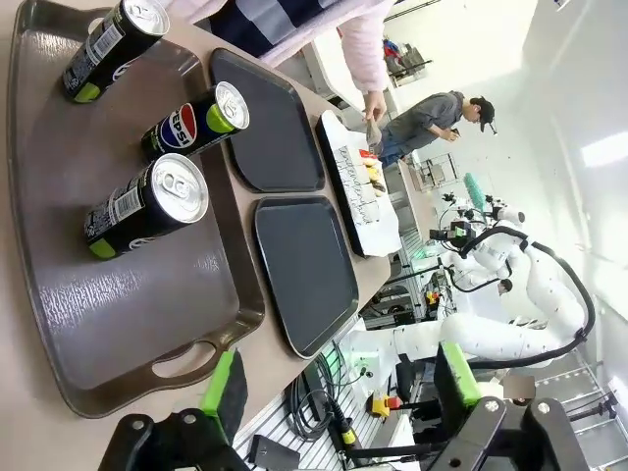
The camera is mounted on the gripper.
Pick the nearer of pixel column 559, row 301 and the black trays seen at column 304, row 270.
The black trays seen at column 304, row 270.
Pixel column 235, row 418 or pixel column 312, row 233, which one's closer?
Pixel column 235, row 418.
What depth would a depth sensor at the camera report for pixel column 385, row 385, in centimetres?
Approximately 124.3 centimetres.
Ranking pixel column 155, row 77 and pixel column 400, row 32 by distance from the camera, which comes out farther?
Pixel column 400, row 32.
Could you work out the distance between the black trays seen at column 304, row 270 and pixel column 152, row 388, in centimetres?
Approximately 38.2 centimetres.
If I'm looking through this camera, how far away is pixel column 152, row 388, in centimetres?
Approximately 27.1 centimetres.
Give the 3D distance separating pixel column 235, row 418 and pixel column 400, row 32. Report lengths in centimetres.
Approximately 432.2 centimetres.
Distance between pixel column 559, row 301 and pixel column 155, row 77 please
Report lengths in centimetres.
Approximately 103.7 centimetres.
